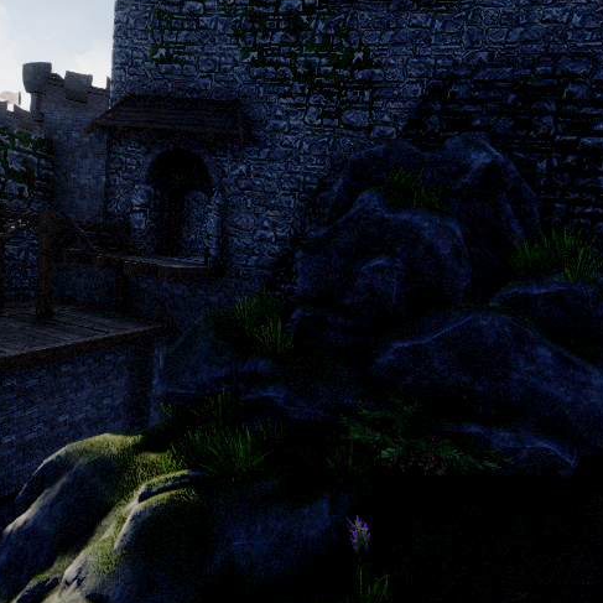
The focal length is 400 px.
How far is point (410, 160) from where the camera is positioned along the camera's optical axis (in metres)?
9.43

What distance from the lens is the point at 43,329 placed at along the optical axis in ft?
39.5

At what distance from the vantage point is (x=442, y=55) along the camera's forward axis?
1125cm

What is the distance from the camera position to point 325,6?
12349mm

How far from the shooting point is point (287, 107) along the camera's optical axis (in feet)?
42.6

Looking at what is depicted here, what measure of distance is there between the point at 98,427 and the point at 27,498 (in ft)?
18.8

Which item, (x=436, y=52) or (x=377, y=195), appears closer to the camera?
(x=377, y=195)

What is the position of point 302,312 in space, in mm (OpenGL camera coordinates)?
(59, -265, -8952)

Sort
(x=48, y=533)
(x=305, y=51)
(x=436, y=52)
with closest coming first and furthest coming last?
(x=48, y=533), (x=436, y=52), (x=305, y=51)

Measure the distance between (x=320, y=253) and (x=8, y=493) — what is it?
10.2 m

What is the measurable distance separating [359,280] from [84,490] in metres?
6.39

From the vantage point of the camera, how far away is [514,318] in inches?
254

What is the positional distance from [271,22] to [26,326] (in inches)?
467

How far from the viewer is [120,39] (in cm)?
1501

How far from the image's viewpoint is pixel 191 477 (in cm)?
645

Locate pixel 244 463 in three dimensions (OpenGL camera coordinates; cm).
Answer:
(-85, -249, -605)

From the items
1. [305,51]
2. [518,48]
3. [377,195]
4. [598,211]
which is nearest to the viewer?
[377,195]

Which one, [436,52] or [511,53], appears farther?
[436,52]

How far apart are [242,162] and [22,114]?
4409cm

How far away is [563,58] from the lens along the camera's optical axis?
1019 centimetres

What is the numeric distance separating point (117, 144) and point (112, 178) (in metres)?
1.26

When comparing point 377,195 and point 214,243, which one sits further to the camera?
point 214,243

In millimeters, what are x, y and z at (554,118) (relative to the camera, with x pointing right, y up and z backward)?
(6556, 4732, -9940)
